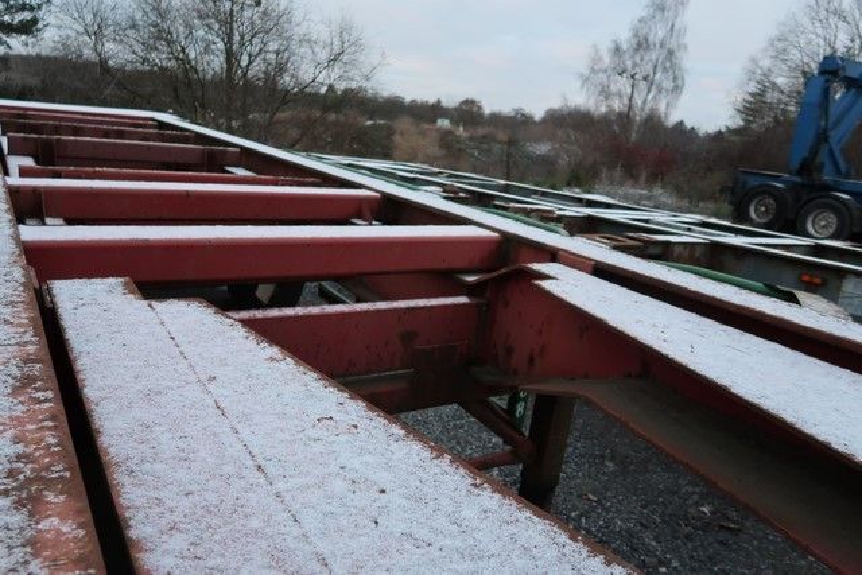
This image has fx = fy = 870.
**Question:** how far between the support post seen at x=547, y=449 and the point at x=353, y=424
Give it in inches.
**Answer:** 77.0 inches

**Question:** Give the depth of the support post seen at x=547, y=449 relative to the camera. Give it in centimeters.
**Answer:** 389.5 centimeters

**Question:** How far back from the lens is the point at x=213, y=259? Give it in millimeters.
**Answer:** 3121 millimeters

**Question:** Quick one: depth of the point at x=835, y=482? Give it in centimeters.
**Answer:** 241.2 centimeters

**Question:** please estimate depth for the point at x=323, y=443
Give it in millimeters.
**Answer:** 2048 millimeters

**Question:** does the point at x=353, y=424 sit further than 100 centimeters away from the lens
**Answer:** yes

